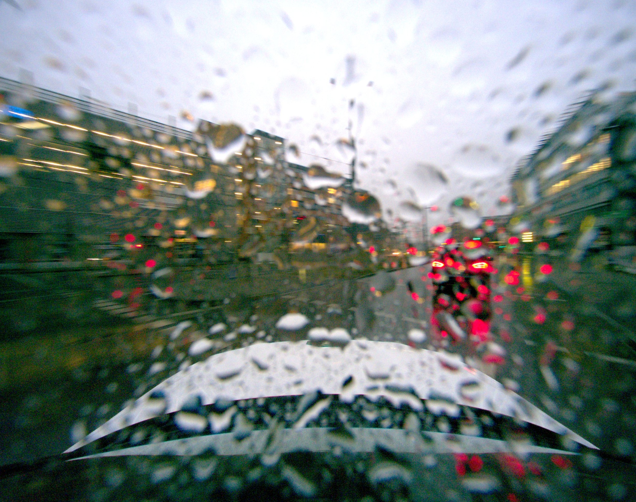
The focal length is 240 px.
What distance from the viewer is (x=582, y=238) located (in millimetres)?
39927

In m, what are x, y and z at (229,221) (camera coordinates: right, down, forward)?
(-18.63, -5.57, 47.56)

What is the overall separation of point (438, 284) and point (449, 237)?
164 centimetres

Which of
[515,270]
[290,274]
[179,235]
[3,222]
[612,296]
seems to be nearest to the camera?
[612,296]

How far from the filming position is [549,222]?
5069 centimetres

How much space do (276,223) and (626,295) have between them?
1411cm

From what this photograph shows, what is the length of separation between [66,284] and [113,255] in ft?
20.3

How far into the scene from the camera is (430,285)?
8305 millimetres

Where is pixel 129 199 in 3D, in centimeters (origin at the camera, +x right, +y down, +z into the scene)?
(-2981, -769, 3678)

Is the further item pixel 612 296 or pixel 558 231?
pixel 558 231

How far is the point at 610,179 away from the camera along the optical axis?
32622 millimetres

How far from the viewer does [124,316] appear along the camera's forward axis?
5.60 meters

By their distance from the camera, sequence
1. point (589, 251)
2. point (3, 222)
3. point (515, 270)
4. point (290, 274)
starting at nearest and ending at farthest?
point (290, 274) < point (3, 222) < point (589, 251) < point (515, 270)

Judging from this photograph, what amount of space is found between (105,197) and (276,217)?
120ft

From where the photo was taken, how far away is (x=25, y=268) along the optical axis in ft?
99.6

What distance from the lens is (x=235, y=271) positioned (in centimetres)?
814

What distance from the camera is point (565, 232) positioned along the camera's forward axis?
4533 cm

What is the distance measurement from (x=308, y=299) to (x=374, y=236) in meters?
74.6

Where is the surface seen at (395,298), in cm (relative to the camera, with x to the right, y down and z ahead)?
(226, 151, 737)

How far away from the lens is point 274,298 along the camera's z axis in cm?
784

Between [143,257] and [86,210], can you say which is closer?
[86,210]

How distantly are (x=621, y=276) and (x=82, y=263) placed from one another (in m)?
53.1

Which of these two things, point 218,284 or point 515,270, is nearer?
point 218,284
